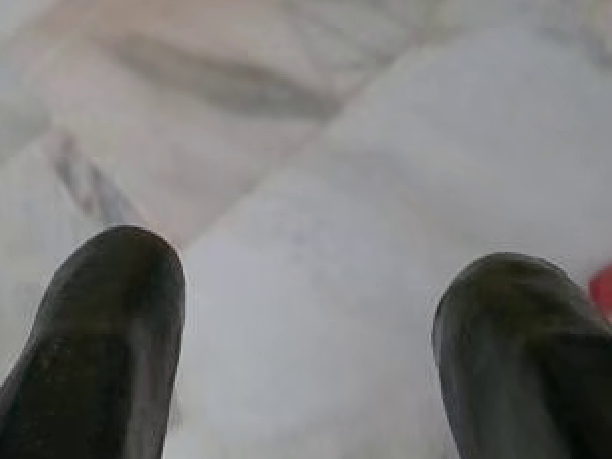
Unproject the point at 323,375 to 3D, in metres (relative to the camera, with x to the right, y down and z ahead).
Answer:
(0.014, 0.132, 0.731)

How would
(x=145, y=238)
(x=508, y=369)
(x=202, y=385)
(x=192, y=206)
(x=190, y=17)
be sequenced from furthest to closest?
1. (x=190, y=17)
2. (x=192, y=206)
3. (x=202, y=385)
4. (x=145, y=238)
5. (x=508, y=369)

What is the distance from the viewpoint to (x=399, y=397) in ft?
2.368

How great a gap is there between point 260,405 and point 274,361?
0.139 feet

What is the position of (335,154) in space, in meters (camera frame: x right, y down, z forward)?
(0.028, -0.075, 0.831)

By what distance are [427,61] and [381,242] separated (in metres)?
0.215

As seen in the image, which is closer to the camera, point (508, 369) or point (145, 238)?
point (508, 369)

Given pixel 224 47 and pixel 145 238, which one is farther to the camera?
pixel 224 47

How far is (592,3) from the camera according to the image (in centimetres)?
90.3

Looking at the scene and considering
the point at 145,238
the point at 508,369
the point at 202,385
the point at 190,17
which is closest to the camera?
the point at 508,369

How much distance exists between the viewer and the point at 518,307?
8.9 cm

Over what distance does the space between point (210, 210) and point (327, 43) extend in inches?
9.02

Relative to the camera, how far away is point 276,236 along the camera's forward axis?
0.793 meters

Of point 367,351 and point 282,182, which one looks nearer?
point 367,351

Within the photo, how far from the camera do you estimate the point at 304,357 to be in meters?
0.739

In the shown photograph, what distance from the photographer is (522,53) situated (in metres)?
0.879

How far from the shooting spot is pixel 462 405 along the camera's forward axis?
0.098 m

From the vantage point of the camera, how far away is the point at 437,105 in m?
0.854

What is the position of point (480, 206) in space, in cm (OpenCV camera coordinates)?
(16.7, -2.1, 80.7)

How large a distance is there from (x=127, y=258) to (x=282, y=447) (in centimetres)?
63.5

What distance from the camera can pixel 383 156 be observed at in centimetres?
83.1

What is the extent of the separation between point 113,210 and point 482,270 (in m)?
0.733

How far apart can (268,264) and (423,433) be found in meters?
0.211
